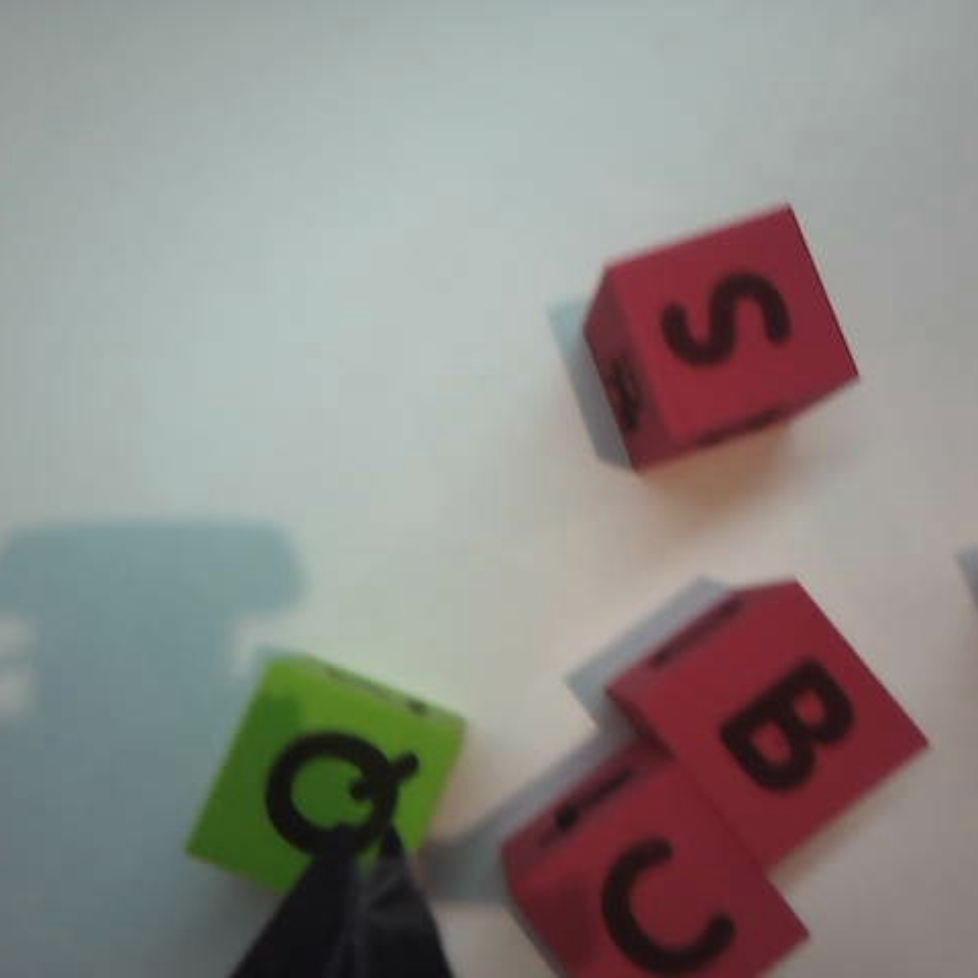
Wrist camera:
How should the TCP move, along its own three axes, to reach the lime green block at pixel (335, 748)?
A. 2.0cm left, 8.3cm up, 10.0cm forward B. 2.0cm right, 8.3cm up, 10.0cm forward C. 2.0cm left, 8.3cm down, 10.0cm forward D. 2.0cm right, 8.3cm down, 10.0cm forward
C
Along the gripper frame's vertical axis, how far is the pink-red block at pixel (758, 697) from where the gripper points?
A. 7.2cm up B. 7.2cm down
B
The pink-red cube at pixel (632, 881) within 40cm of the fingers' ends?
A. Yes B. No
A
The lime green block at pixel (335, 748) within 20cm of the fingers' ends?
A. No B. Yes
B
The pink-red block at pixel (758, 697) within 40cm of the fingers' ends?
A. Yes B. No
A
